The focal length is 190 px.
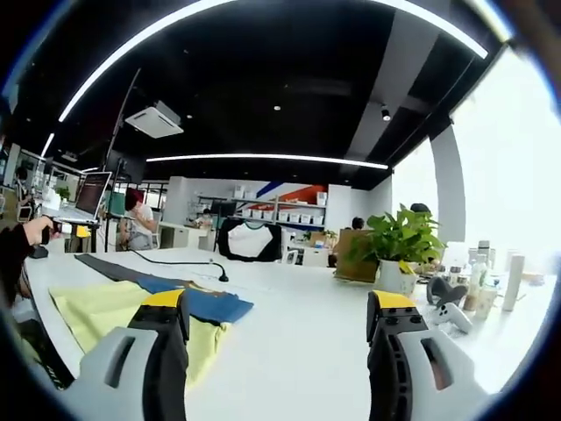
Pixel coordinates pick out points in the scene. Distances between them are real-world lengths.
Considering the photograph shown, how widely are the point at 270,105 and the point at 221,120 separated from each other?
1.135 metres

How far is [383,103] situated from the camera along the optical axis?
194.0cm

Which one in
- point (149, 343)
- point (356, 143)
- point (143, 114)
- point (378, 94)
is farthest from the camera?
point (356, 143)

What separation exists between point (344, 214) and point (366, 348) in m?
5.238

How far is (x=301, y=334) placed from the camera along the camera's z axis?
30.9cm

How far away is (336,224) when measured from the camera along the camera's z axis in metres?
5.093

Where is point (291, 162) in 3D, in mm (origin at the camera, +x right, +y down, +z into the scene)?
(362, -1326, 5077)

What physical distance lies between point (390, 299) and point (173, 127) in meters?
3.666

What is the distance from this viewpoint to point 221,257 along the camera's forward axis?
43.57 inches

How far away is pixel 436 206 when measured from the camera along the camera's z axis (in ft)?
6.747

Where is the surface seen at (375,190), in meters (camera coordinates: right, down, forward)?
(2.890, -0.571, 4.960)

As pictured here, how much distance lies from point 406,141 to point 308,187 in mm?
3330

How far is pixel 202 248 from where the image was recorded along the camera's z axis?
3.833 m

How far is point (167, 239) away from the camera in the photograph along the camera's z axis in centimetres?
346.4

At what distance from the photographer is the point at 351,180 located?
5.345 metres

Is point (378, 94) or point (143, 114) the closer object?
point (378, 94)

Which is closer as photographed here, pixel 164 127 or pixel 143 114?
pixel 143 114
